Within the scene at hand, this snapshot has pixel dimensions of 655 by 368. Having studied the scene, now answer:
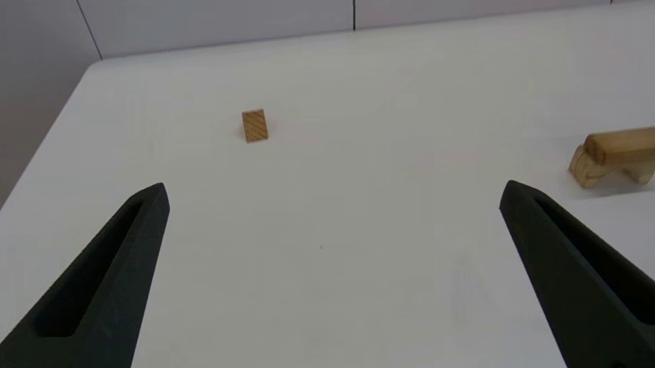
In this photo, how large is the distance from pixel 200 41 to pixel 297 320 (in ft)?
1.673

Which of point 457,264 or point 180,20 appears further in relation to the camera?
point 180,20

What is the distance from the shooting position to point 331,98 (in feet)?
1.842

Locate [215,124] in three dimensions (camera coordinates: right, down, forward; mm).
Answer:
(-134, -71, 532)

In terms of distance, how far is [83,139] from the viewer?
52.3 cm

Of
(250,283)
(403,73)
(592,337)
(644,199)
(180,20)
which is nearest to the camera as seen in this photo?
(592,337)

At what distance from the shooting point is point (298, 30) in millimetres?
690

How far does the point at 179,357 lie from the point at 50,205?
0.790ft

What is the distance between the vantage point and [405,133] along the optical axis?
49.8cm

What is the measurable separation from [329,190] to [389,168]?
0.068 meters

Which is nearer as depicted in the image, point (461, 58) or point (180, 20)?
point (461, 58)

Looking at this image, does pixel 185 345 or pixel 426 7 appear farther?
pixel 426 7

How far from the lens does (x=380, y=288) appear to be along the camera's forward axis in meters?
0.346

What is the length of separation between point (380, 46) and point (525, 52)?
195mm

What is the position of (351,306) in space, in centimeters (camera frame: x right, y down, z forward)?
(1.8, 9.4, 33.4)

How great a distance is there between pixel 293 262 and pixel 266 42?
43.3 centimetres

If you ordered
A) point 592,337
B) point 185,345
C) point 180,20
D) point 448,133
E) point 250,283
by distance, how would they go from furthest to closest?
point 180,20 → point 448,133 → point 250,283 → point 185,345 → point 592,337

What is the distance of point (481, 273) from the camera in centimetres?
35.2

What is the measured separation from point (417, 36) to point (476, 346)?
498 millimetres

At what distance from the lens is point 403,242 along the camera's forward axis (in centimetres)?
38.0

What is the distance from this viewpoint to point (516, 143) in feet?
1.560

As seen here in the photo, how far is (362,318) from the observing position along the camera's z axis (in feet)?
1.069

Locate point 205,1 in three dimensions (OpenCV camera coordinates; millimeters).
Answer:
(-176, -261, 646)
